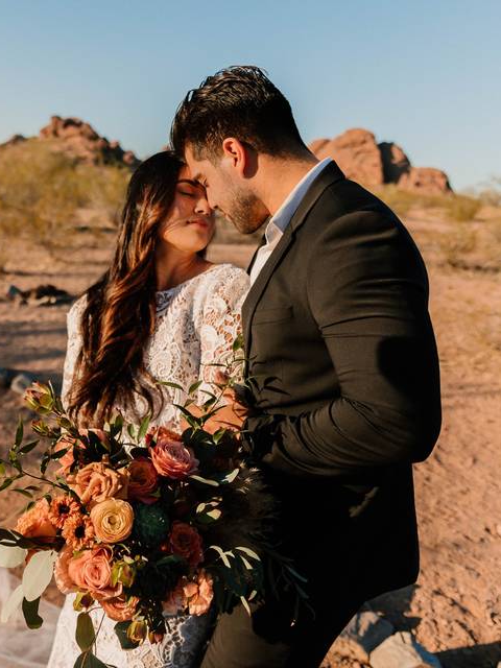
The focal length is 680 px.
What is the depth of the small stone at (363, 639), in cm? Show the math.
Opposite edges: (385, 618), (351, 654)
Physical size ≈ 23.3 cm
Size in pixels = √((385 - 351)² + (654 - 618)²) = 50 px
Distance from the camera = focal length · physical size / size in pixels = 680 · 23.3 / 50 = 316.9 cm
